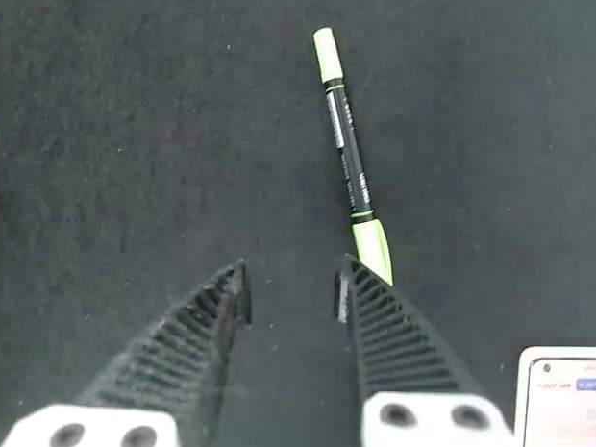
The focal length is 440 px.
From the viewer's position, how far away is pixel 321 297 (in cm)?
22.9

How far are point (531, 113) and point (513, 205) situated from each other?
2.12 inches

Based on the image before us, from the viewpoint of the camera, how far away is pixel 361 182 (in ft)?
0.758

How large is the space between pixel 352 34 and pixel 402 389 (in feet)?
0.649

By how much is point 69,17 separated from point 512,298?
0.274 metres

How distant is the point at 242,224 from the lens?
0.724 ft

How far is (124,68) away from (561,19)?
24.8 cm

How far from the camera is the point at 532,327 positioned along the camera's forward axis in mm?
254

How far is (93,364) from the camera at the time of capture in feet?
0.675

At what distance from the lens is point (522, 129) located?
0.830 ft

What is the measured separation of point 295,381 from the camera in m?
0.227

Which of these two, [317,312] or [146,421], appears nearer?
[146,421]

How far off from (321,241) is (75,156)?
127mm

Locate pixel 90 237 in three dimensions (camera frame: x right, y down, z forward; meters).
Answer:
(-0.098, 0.007, 0.206)

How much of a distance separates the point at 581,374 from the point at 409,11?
0.229 meters

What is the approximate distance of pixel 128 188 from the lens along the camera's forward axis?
21.0cm

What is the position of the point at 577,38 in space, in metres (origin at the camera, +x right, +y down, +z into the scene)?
(0.165, -0.109, 0.259)

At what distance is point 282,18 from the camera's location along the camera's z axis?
8.86 inches

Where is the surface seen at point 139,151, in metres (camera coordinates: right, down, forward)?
(-0.077, -0.035, 0.211)

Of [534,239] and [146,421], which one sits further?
[534,239]

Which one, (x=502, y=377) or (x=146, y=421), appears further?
(x=502, y=377)
